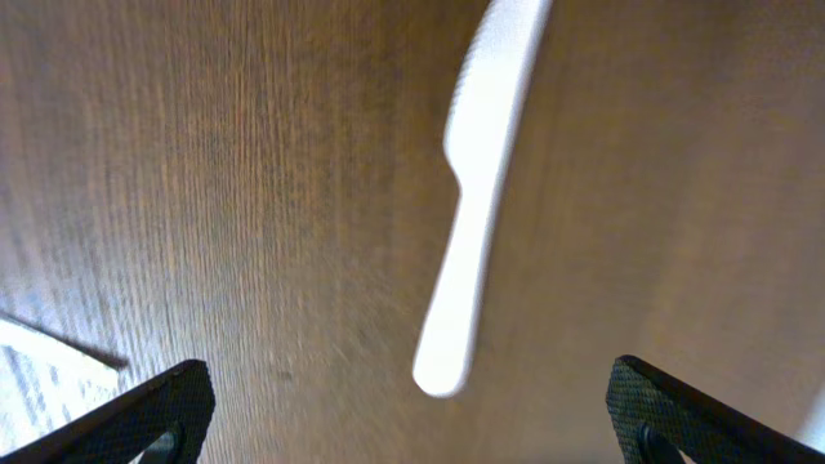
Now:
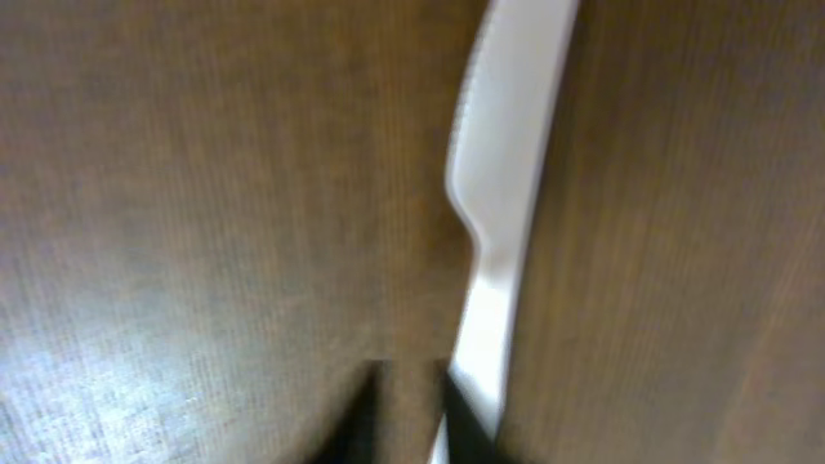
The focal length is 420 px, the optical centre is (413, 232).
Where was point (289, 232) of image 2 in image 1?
[329, 171]
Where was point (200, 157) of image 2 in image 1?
[272, 111]
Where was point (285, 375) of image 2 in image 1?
[315, 284]
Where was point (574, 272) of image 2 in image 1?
[533, 218]
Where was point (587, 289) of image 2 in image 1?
[542, 232]
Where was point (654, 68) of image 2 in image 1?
[594, 70]
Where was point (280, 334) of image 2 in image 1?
[314, 251]
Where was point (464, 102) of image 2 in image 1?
[461, 85]
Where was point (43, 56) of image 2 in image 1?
[173, 31]
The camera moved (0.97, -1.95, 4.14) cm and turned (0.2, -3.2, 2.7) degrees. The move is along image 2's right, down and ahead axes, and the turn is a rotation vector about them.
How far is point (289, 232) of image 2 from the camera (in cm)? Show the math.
Match in image 1: (329, 171)
Lens distortion: small
Corrected for the turn = (329, 171) rotated by (-0.2, 3.2, -2.7) degrees = (350, 177)
Shift in x = 350 − 289 = 61 px
Pixels from centre = 350 − 413 = -63 px
Depth = (focal length × move right − pixels from centre × move ahead) ÷ shift = (420 × 0.97 − (-63) × 4.14) ÷ 61 = (407.4 − (-260.82)) ÷ 61 = 668.22 ÷ 61 = 11.0 cm
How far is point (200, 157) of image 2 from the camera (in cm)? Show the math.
Match in image 1: (272, 111)
Lens distortion: small
Corrected for the turn = (272, 111) rotated by (-0.2, 3.2, -2.7) degrees = (292, 121)
Shift in x = 292 − 200 = 92 px
Pixels from centre = 292 − 413 = -121 px
Depth = (focal length × move right − pixels from centre × move ahead) ÷ shift = (420 × 0.97 − (-121) × 4.14) ÷ 92 = (407.4 − (-500.94)) ÷ 92 = 908.34 ÷ 92 = 9.9 cm
